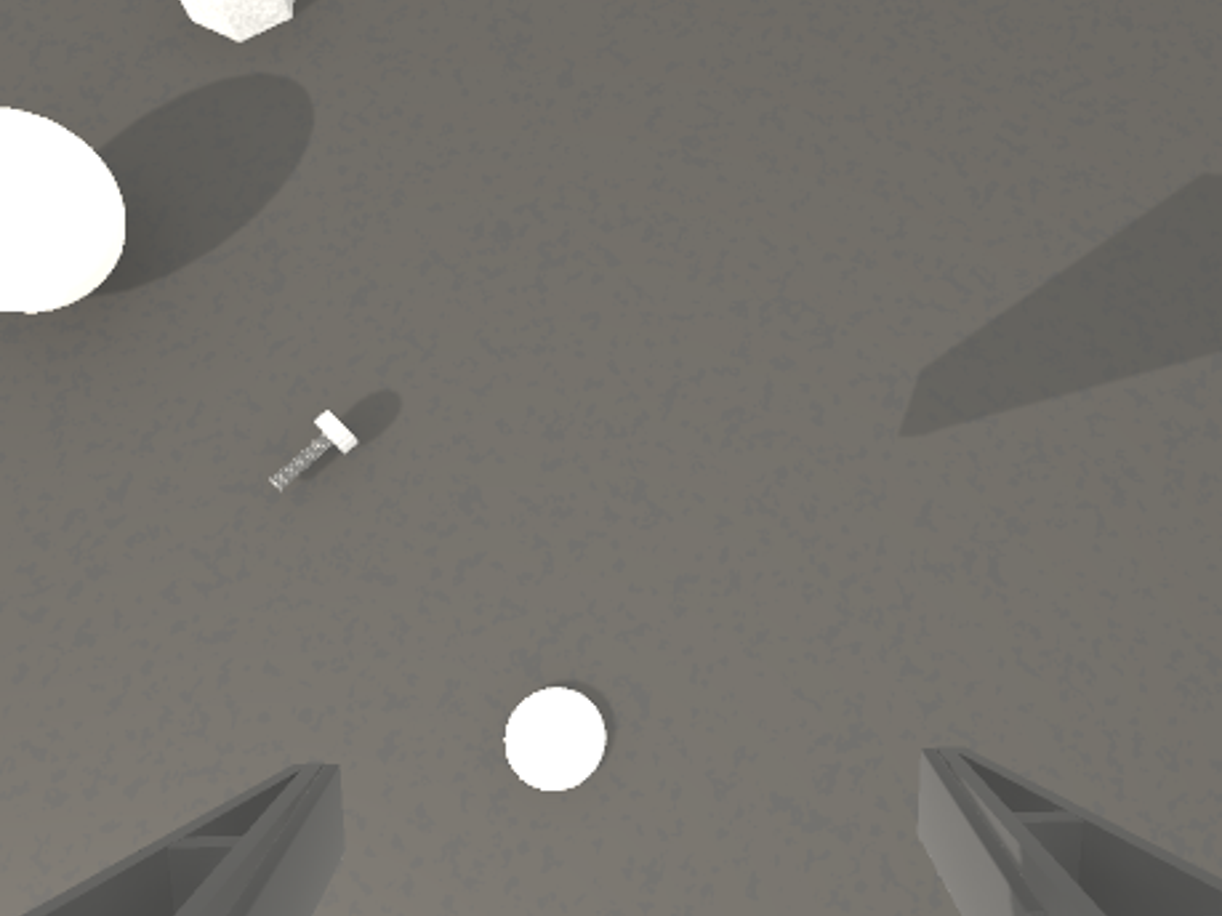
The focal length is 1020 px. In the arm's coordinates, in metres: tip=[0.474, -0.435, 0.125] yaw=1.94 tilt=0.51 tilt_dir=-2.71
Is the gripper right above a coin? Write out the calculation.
Coin: at (555, 738)
Where the gripper would land: (649, 811)
Error right in the picture ≈ -0.018 m
Error up in the picture ≈ 0.014 m
Picture right, in the arm's axes = (cos(yaw), sin(yaw)) = (cos(1.94), sin(1.94)) = (-0.361, 0.933)
Picture up, in the arm's axes = (-sin(yaw), cos(yaw)) = (-0.933, -0.361)
Move = error right * picture right + error up * picture up = -0.018 * (-0.361, 0.933) + 0.014 * (-0.933, -0.361) = (-0.007, -0.022) m
New position = tip + move = (0.474, -0.435) + (-0.007, -0.022) = (0.467, -0.457) m
Length of the move = sqrt((-0.007)^2 + (-0.022)^2) = 0.023 m
Lined up (within 0.02 m)? 0.023 >= 0.02, so no
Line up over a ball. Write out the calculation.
Ball: at (54, 214)
Where the gripper would land: (649, 811)
Error right in the picture ≈ -0.118 m
Error up in the picture ≈ 0.119 m
Picture right, in the arm's axes = (cos(yaw), sin(yaw)) = (cos(1.94), sin(1.94)) = (-0.361, 0.933)
Picture up, in the arm's axes = (-sin(yaw), cos(yaw)) = (-0.933, -0.361)
Move = error right * picture right + error up * picture up = -0.118 * (-0.361, 0.933) + 0.119 * (-0.933, -0.361) = (-0.068, -0.153) m
New position = tip + move = (0.474, -0.435) + (-0.068, -0.153) = (0.406, -0.588) m
Length of the move = sqrt((-0.068)^2 + (-0.153)^2) = 0.167 m
Lined up before the move (within 0.02 m)? 0.167 >= 0.02, so no
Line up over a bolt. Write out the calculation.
Bolt: at (328, 438)
Where the gripper would land: (649, 811)
Error right in the picture ≈ -0.067 m
Error up in the picture ≈ 0.079 m
Picture right, in the arm's axes = (cos(yaw), sin(yaw)) = (cos(1.94), sin(1.94)) = (-0.361, 0.933)
Picture up, in the arm's axes = (-sin(yaw), cos(yaw)) = (-0.933, -0.361)
Move = error right * picture right + error up * picture up = -0.067 * (-0.361, 0.933) + 0.079 * (-0.933, -0.361) = (-0.050, -0.091) m
New position = tip + move = (0.474, -0.435) + (-0.050, -0.091) = (0.424, -0.526) m
Length of the move = sqrt((-0.050)^2 + (-0.091)^2) = 0.104 m
Lined up before the move (within 0.02 m)? 0.104 >= 0.02, so no
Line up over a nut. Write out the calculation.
Nut: at (235, 1)
Where the gripper would land: (649, 811)
Error right in the picture ≈ -0.099 m
Error up in the picture ≈ 0.193 m
Picture right, in the arm's axes = (cos(yaw), sin(yaw)) = (cos(1.94), sin(1.94)) = (-0.361, 0.933)
Picture up, in the arm's axes = (-sin(yaw), cos(yaw)) = (-0.933, -0.361)
Move = error right * picture right + error up * picture up = -0.099 * (-0.361, 0.933) + 0.193 * (-0.933, -0.361) = (-0.144, -0.162) m
New position = tip + move = (0.474, -0.435) + (-0.144, -0.162) = (0.330, -0.597) m
Length of the move = sqrt((-0.144)^2 + (-0.162)^2) = 0.217 m
Lined up before the move (within 0.02 m)? 0.217 >= 0.02, so no
